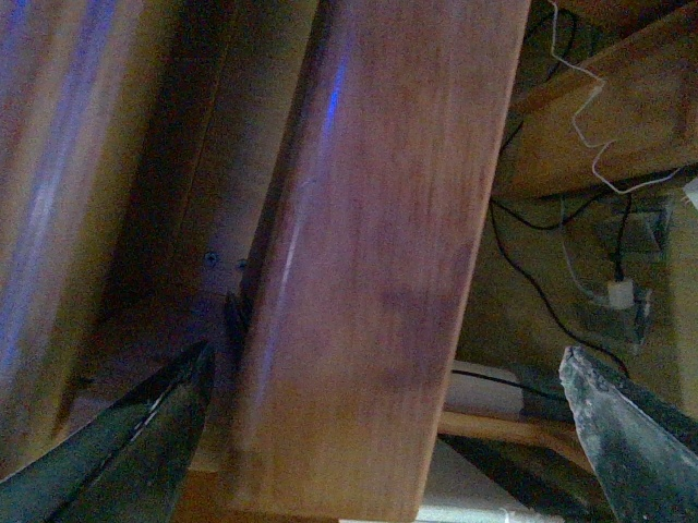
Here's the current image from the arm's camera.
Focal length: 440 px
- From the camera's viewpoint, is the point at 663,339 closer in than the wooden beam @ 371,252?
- no
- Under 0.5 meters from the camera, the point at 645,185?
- no
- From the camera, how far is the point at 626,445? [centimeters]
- 8.1 centimeters
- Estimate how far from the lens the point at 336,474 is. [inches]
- 3.6 inches
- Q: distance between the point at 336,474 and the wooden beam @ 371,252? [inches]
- 1.9 inches
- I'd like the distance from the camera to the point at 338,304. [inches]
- 3.6 inches
